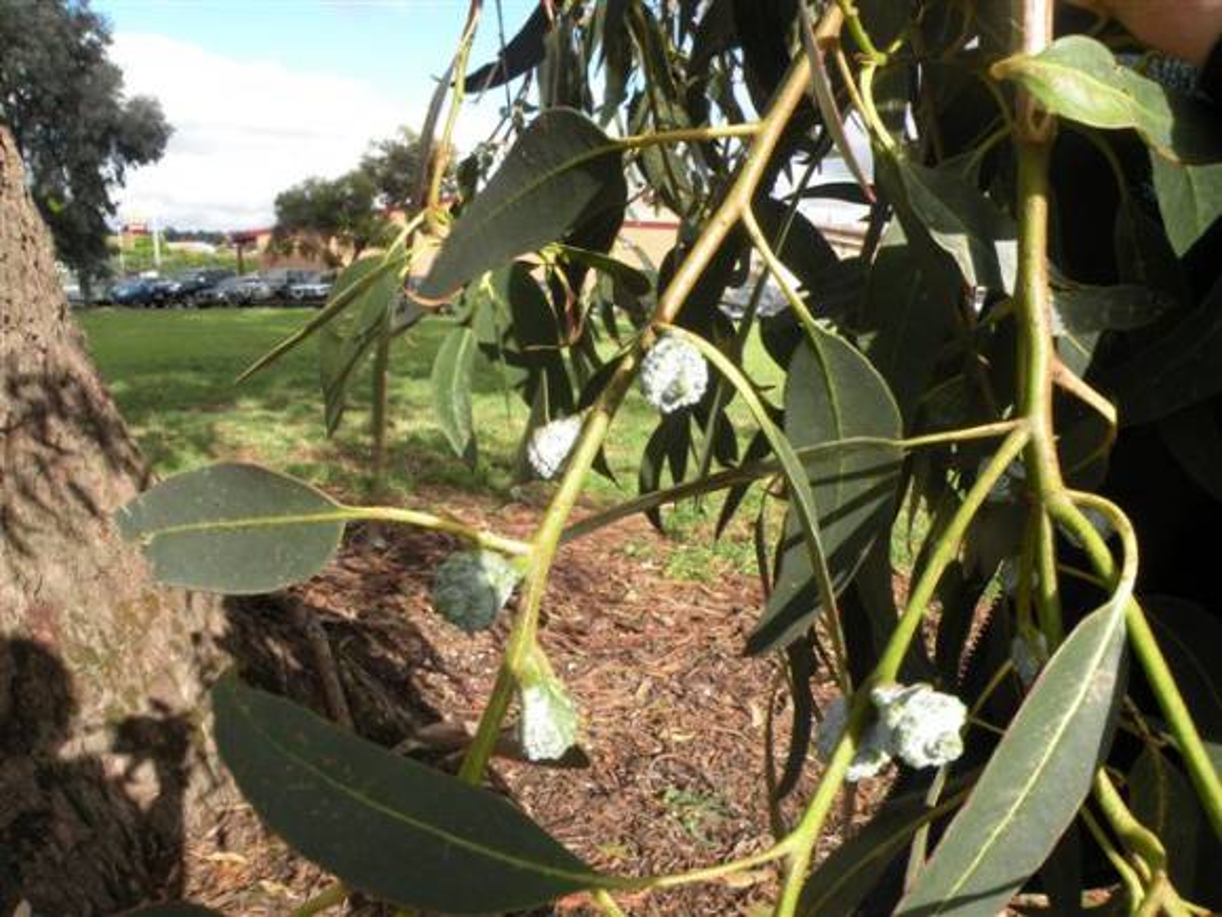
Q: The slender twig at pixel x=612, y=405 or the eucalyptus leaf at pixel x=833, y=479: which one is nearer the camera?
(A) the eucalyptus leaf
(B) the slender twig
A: (B) the slender twig
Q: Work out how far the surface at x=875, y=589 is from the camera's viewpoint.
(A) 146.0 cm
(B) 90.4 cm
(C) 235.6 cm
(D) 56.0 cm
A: (B) 90.4 cm
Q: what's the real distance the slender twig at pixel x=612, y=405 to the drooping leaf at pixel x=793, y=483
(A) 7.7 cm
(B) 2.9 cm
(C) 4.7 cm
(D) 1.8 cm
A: (A) 7.7 cm
